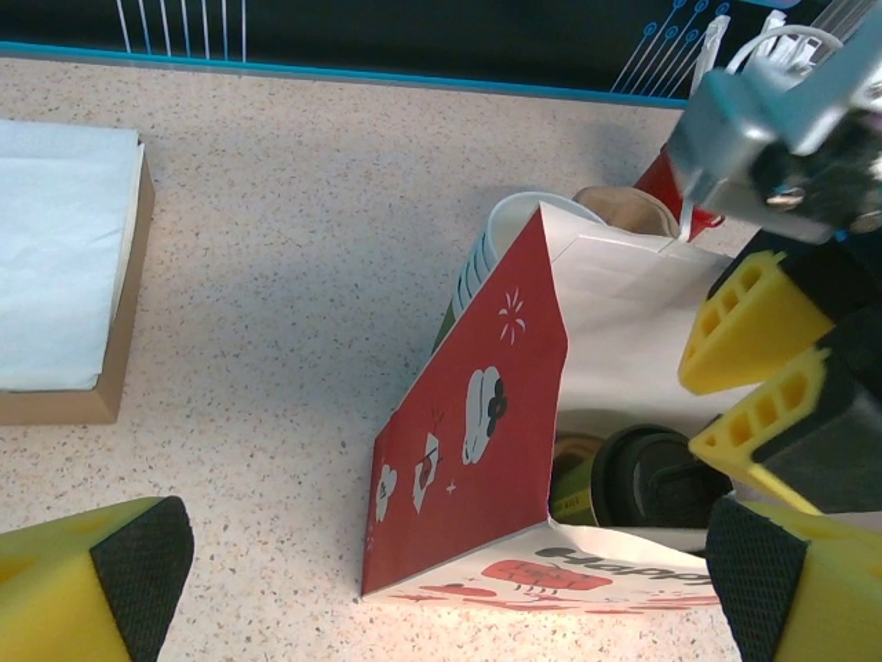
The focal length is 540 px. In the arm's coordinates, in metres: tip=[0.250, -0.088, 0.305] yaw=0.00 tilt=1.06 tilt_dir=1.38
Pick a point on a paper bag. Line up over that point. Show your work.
Paper bag: at (583, 359)
Spot straight below the gripper: (299, 623)
Gap right in the picture ≈ 0.124 m
Gap up in the picture ≈ 0.127 m
Picture right, in the arm's axes = (cos(yaw), sin(yaw)) = (cos(0.00), sin(0.00)) = (1.000, 0.000)
Picture up, in the arm's axes = (-sin(yaw), cos(yaw)) = (0.000, 1.000)
Move = gap right × picture right + gap up × picture up = 0.124 × (1.000, 0.000) + 0.127 × (0.000, 1.000) = (0.124, 0.127) m
Goal = tip + move = (0.250, -0.088) + (0.124, 0.127) = (0.374, 0.039) m
Length of the move = √(0.124² + 0.127²) = 0.177 m
Lined up to begin with (within 0.02 m)? 0.177 ≥ 0.02, so no
